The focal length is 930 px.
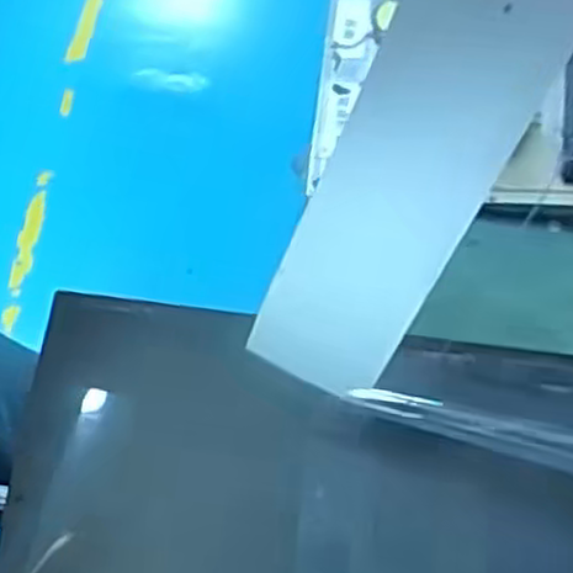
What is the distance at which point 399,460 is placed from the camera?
0.313 m

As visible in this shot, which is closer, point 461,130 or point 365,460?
point 461,130

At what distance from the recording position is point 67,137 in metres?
1.582

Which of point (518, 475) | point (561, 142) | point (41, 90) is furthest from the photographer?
point (41, 90)

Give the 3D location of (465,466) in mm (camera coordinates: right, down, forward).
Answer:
(58, 59, 311)

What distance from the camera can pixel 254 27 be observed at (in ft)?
5.443

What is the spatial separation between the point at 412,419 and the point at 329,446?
2.9cm

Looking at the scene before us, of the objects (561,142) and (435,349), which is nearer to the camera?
(435,349)

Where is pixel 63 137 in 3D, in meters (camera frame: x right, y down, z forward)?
(-0.388, -0.259, 1.582)

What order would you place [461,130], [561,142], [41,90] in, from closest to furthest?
[461,130] → [561,142] → [41,90]

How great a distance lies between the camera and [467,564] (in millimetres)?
306

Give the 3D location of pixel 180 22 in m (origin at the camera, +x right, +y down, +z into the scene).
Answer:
(-0.190, -0.472, 1.632)

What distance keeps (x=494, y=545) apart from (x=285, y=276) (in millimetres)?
115

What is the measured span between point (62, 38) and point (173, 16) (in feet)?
0.661

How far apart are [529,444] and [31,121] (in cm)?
140.9

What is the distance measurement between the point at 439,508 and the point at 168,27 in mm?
1442

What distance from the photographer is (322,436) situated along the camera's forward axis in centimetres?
31.6

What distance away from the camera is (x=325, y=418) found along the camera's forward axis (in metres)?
0.317

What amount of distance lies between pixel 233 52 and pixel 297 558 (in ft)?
4.568

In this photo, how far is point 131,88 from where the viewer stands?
1.574 meters

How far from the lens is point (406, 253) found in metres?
0.251

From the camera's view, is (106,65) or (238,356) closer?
(238,356)

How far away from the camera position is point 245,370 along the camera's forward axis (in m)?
0.322
